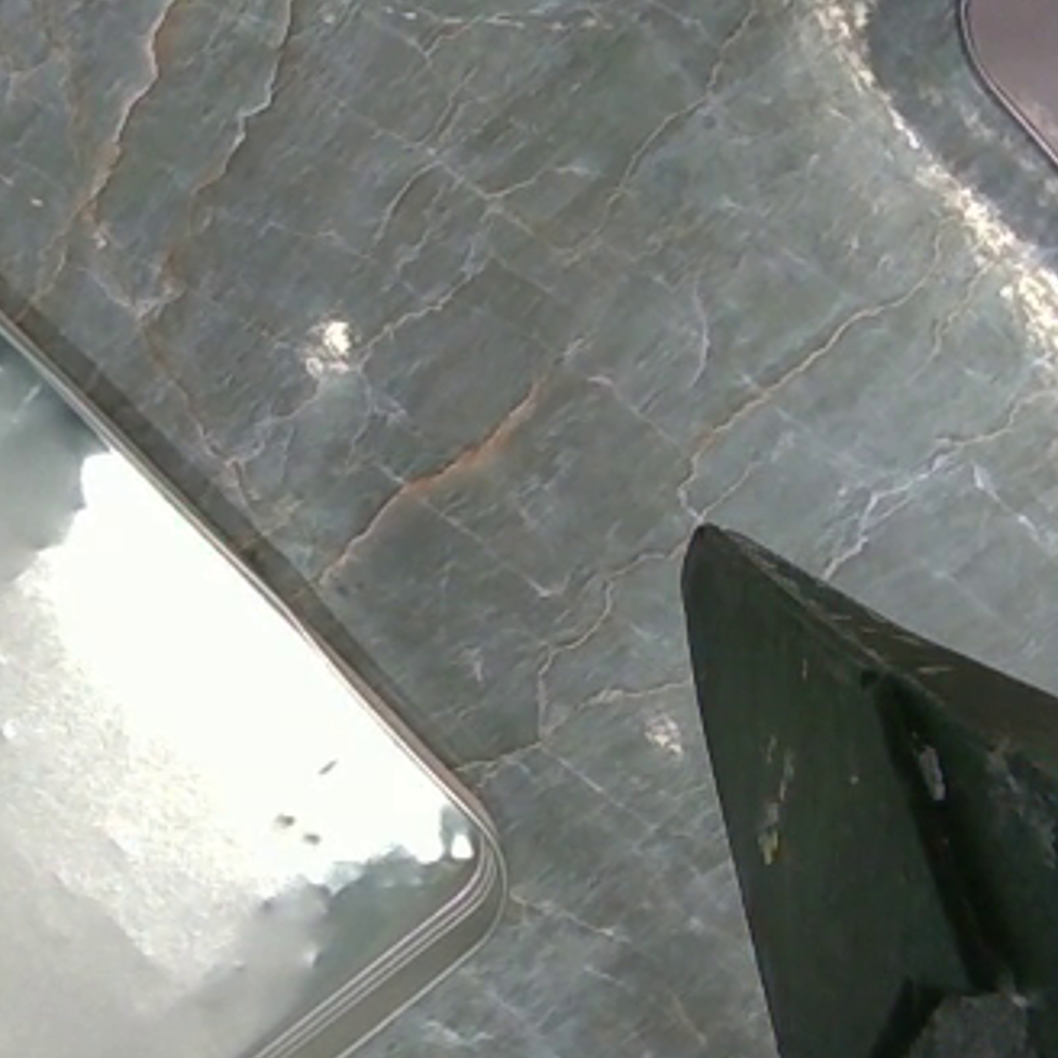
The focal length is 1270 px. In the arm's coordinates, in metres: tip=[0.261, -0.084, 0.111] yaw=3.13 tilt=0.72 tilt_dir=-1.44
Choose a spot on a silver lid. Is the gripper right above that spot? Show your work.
Silver lid: pixel (104, 727)
Going straight down, the gripper lands at: (402, 413)
Gap right in the image ~ -0.063 m
Gap up in the image ~ -0.068 m
Image right, in the arm's axes = (cos(yaw), sin(yaw)) = (cos(3.13), sin(3.13)) = (-1.000, 0.012)
Image up, in the arm's axes = (-sin(yaw), cos(yaw)) = (-0.012, -1.000)
Move = gap right * image right + gap up * image up = -0.063 * (-1.000, 0.012) + (-0.068) * (-0.012, -1.000) = (0.064, 0.067) m
New position = tip + move = (0.261, -0.084) + (0.064, 0.067) = (0.325, -0.017) m
Distance to move = sqrt(0.064**2 + 0.067**2) = 0.093 m
Lined up (within 0.02 m)? 0.093 >= 0.02, so no
